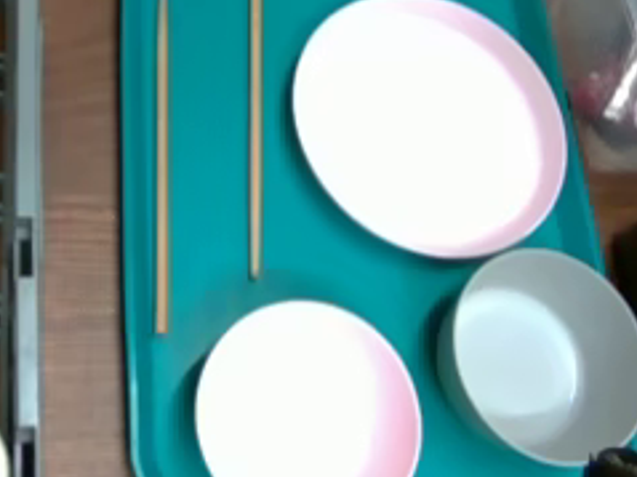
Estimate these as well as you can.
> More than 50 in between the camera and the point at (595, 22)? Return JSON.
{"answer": false}
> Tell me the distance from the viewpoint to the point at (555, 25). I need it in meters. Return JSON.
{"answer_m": 0.641}
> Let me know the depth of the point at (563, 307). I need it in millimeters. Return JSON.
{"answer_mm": 560}
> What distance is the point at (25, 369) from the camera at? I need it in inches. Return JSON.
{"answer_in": 14.4}
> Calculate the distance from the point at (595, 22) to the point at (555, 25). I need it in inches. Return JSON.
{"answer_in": 1.7}
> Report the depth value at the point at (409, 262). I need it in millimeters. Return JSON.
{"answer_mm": 555}
